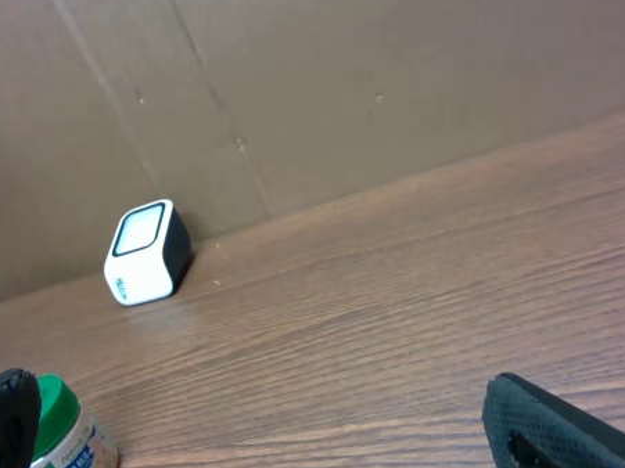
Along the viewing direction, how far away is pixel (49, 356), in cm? 53.1cm.
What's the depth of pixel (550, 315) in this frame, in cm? 33.1cm.
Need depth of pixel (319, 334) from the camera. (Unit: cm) 39.6cm.
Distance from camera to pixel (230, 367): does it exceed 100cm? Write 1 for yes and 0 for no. 0
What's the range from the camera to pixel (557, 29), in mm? 519mm.
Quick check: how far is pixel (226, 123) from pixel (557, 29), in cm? 40.3cm.
